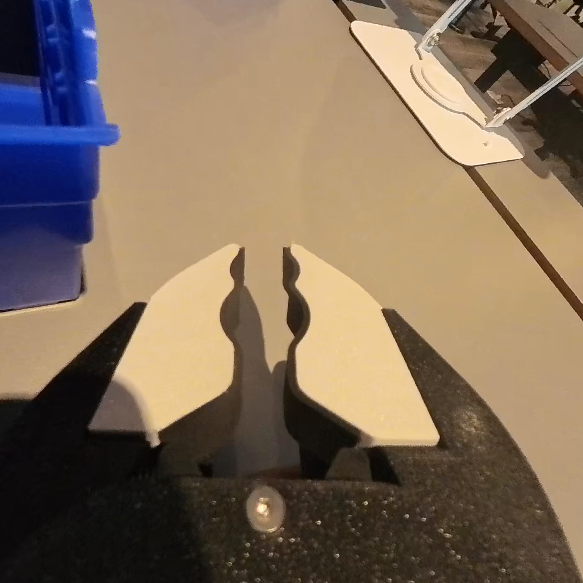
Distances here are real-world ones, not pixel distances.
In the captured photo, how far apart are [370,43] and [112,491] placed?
18.71 inches

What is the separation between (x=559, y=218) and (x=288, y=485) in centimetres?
45.9

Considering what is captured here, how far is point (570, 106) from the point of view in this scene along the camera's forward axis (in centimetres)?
155.8

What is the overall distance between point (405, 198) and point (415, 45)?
0.942 feet

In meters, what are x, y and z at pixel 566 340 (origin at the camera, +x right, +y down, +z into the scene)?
(0.214, 0.037, 0.294)

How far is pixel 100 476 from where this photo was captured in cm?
5.5

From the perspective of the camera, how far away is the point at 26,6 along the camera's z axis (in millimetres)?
141

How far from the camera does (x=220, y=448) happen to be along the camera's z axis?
14.6 cm

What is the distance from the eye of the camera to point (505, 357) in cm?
25.3

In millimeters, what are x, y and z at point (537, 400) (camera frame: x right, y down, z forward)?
(161, 71, 248)

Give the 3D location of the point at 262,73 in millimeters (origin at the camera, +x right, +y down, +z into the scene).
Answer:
(-27, -186, 276)

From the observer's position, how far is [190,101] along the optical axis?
0.738 ft

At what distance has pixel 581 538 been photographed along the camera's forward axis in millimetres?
213

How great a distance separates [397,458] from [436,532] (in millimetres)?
13

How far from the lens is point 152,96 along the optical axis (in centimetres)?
21.1

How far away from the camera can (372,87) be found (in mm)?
347
